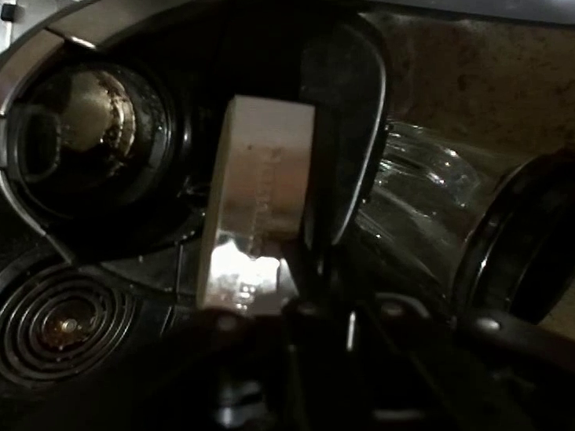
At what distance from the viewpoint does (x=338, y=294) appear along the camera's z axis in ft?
0.47

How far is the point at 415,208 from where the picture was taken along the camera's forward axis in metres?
0.48

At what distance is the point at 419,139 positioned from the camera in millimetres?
466

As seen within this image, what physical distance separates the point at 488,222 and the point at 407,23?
1.109 ft

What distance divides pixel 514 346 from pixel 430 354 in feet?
0.07

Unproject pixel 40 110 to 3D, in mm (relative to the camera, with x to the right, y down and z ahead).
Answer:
(-101, -43, 225)

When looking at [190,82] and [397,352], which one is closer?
[397,352]

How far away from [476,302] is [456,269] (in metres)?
0.03

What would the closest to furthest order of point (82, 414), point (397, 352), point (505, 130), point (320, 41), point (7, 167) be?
point (82, 414) → point (397, 352) → point (7, 167) → point (320, 41) → point (505, 130)

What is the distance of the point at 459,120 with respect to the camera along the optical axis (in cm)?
64.5

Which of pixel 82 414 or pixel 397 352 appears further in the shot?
pixel 397 352

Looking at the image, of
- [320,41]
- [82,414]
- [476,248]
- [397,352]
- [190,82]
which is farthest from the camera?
[476,248]

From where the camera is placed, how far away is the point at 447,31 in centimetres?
66.2

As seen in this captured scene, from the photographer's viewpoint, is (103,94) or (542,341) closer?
(542,341)

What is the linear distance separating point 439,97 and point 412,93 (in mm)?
33

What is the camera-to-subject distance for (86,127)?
0.817 ft

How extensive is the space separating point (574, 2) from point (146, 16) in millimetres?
165

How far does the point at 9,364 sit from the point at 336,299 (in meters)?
0.49

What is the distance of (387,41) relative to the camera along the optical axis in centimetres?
70.4

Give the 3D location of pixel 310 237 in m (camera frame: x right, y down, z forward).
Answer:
(0.006, 0.007, 0.172)

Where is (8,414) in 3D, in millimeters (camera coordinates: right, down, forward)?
(-286, 205, 559)

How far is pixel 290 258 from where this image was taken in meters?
0.16

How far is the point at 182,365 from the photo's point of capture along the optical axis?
0.10m
